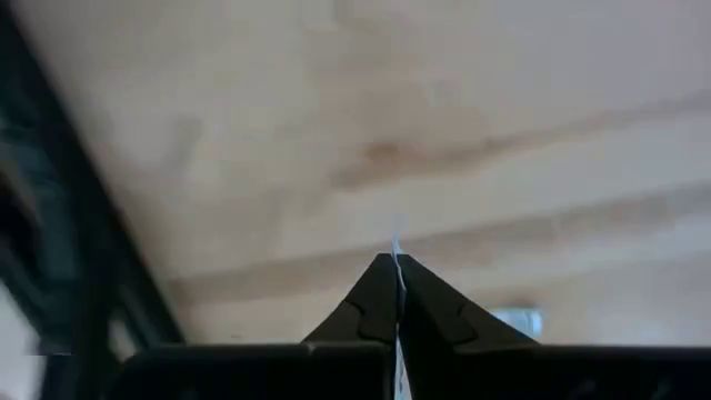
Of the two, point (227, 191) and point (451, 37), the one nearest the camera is point (451, 37).
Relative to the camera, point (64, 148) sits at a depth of 17.9 cm.
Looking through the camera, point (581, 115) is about 17.8 cm away.
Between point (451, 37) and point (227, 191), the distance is 13.7 cm.
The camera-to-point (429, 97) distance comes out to 17.5 cm.
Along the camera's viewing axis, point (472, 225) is 20.2 cm out.
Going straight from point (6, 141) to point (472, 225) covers 23.9 cm.
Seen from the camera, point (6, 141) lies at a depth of 17.1 cm.
